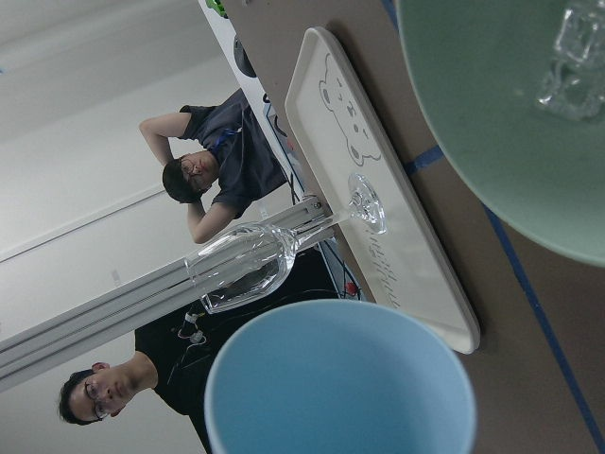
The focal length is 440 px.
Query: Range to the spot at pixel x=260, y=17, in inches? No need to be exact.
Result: around 21 inches
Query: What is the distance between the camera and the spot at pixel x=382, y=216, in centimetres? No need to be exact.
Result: around 44 centimetres
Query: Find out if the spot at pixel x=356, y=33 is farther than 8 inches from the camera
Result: yes
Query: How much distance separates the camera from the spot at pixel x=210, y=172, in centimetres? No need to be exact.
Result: around 187 centimetres
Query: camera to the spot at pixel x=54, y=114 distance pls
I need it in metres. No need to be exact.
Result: around 2.48 metres
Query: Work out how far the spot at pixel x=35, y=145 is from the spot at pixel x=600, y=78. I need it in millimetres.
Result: around 2828 millimetres
